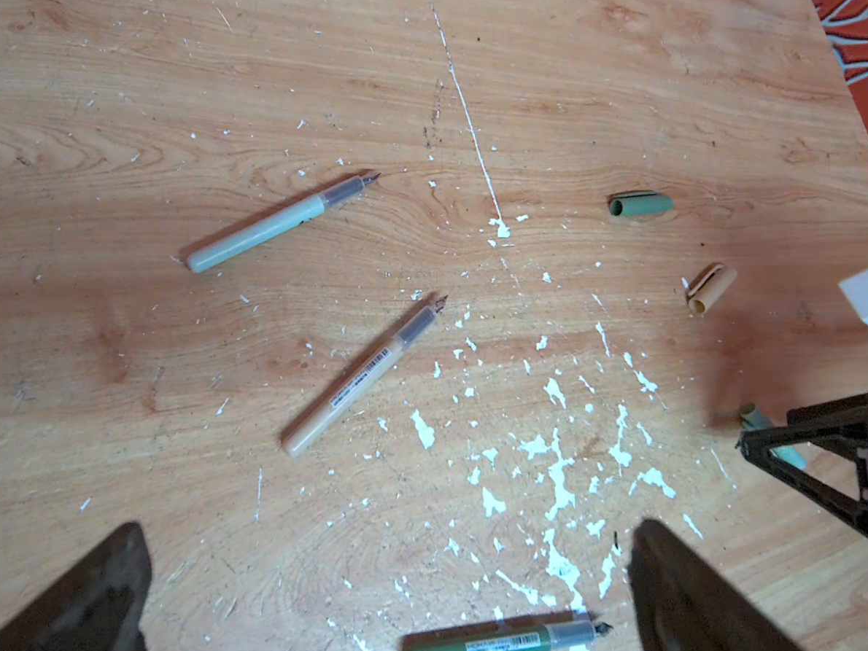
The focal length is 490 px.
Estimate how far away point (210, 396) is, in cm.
24.7
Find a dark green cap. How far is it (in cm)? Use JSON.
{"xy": [638, 207], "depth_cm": 38.8}
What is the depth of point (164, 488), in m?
0.229
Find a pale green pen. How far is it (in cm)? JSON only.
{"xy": [281, 221], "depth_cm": 27.7}
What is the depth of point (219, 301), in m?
0.262
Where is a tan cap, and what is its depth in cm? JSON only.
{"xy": [710, 289], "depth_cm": 38.9}
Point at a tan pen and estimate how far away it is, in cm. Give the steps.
Location: (361, 376)
Edge pixels: (284, 449), (445, 299)
Size in the image = sqrt((445 - 284)^2 + (449 - 299)^2) = 220 px
Real size ≈ 12.4 cm
Depth = focal length * real size / size in the image = 490 * 12.4 / 220 = 27.6 cm
